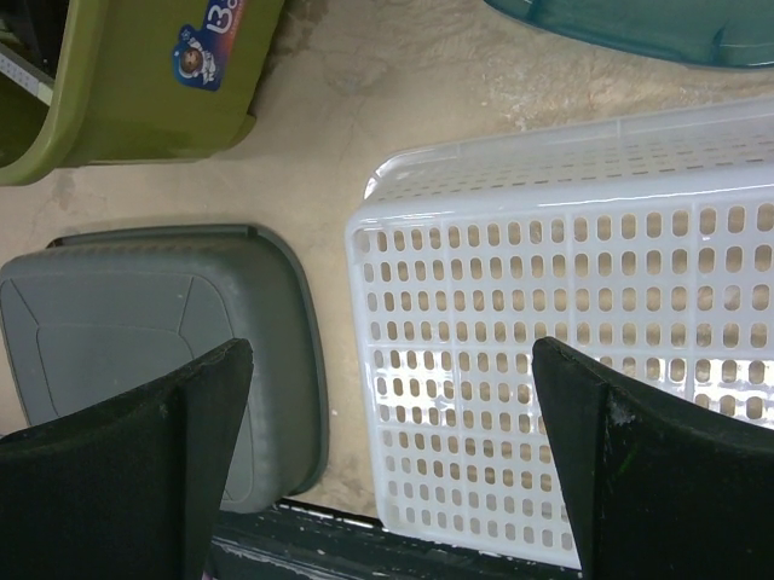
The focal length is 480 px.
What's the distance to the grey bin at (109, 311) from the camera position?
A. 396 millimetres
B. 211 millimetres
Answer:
A
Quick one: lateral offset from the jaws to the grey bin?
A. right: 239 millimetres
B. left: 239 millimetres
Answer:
B
